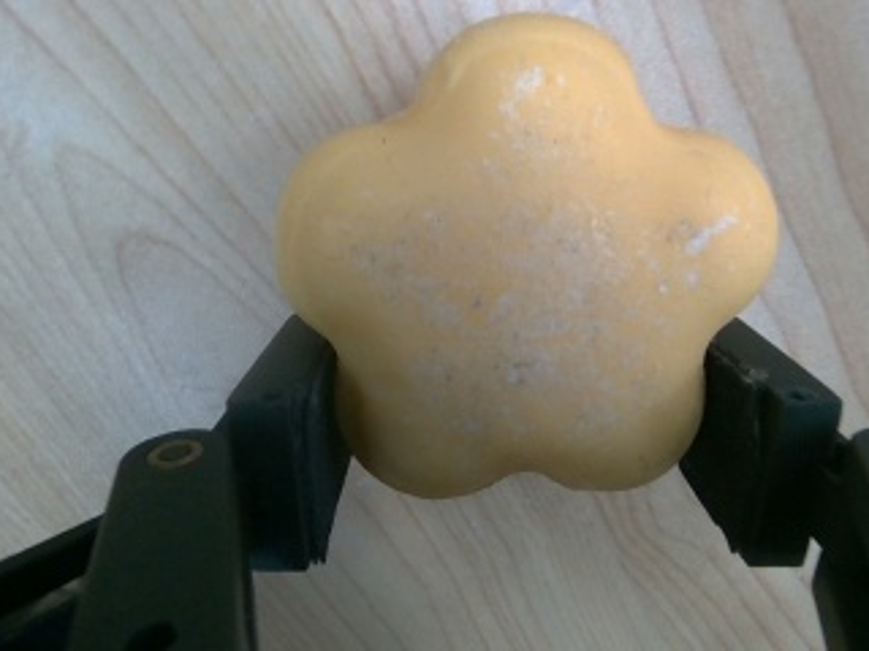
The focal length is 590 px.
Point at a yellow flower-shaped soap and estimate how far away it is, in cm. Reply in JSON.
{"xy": [528, 237], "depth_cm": 6.5}
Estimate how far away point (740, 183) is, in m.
0.069
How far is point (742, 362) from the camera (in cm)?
7.5
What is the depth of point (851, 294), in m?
0.110
